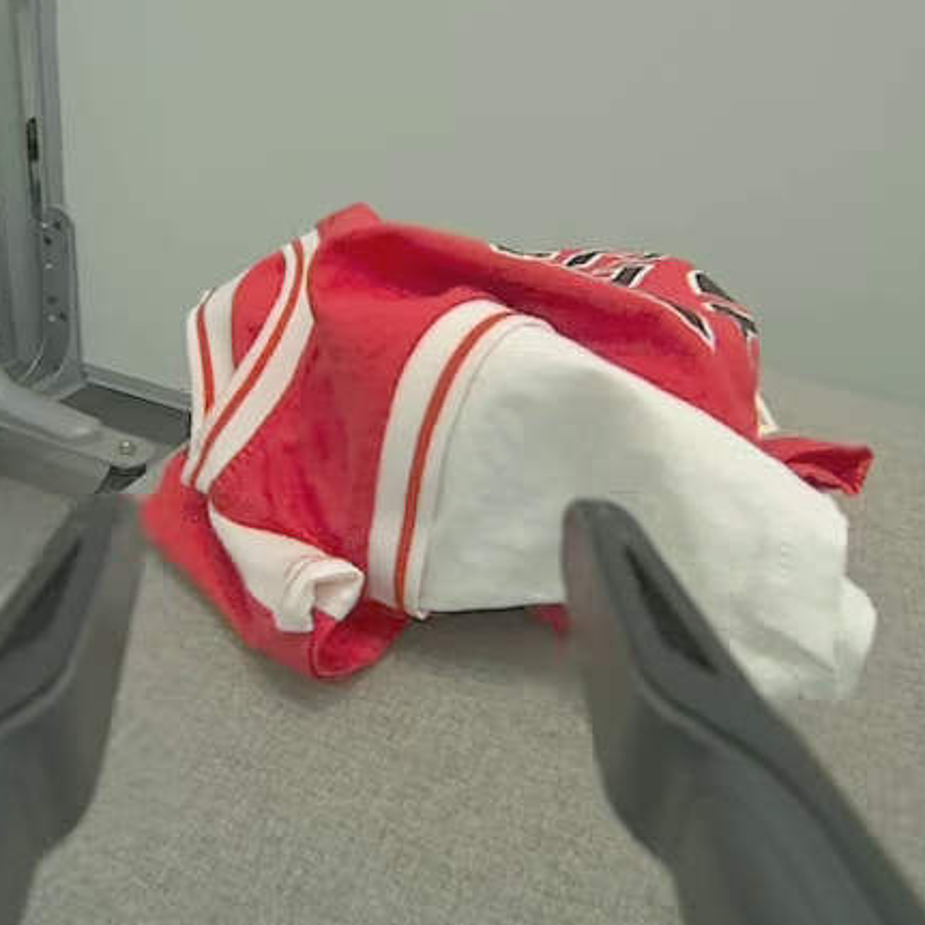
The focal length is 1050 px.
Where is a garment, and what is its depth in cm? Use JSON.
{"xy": [447, 378], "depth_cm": 26.9}
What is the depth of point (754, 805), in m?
0.071
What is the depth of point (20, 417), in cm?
96.0
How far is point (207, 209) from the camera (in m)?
0.945
